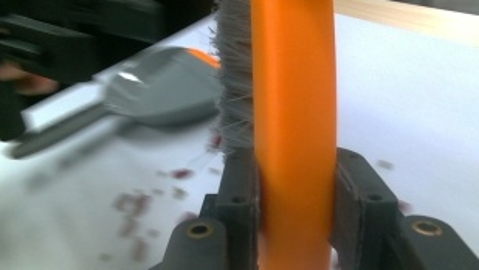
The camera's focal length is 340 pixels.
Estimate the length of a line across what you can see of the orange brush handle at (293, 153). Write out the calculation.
Physical span: about 2.1 cm
Endpoints: (256, 154), (335, 153)
Span in the image = sqrt((335 - 256)^2 + (154 - 153)^2) = 79 px
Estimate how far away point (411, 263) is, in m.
0.062
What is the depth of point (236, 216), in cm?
7.4
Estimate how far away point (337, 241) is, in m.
0.089
